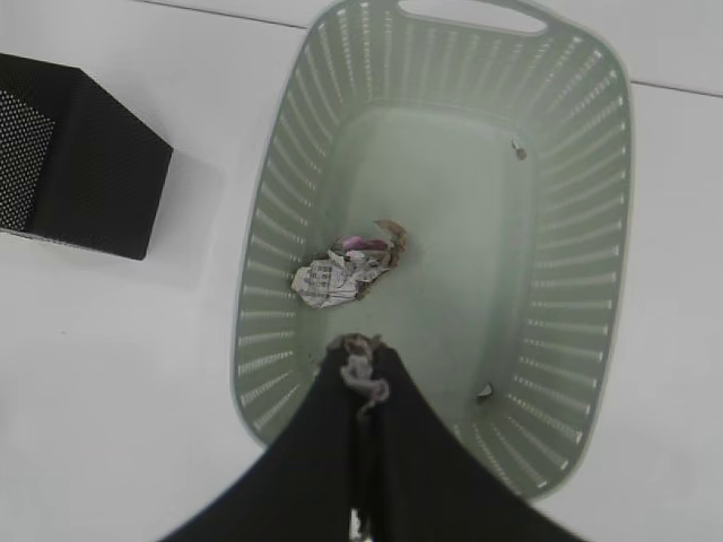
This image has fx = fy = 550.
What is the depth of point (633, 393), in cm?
31.3
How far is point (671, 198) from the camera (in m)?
0.329
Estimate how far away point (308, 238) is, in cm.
31.7
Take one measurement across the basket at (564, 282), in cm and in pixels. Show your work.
Real size ≈ 15.9 cm
Opposite edges: (255, 193), (622, 271)
Size in the image = √((622 − 255)² + (271 − 193)²) = 375 px
